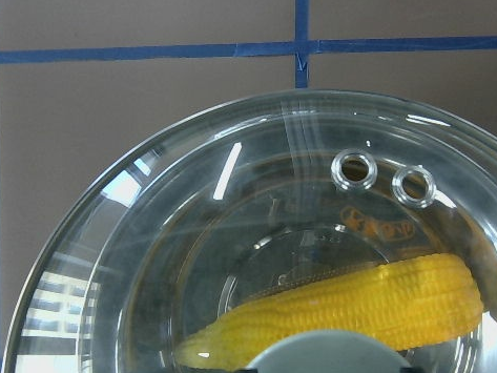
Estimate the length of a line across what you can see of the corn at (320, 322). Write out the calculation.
Real size ≈ 17.0 cm
Edges: (175, 353), (477, 289)
Size in pixels = sqrt((477 - 175)^2 + (353 - 289)^2) = 309 px
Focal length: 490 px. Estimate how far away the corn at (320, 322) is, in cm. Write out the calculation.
Distance from the camera = focal length * real size / size in pixels = 490 * 17.0 / 309 = 27.0 cm
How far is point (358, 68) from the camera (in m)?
0.364
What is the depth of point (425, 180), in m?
0.228
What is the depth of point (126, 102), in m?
0.369
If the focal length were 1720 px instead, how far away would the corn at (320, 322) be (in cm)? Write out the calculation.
Distance from the camera = focal length * real size / size in pixels = 1720 * 17.0 / 309 = 94.6 cm
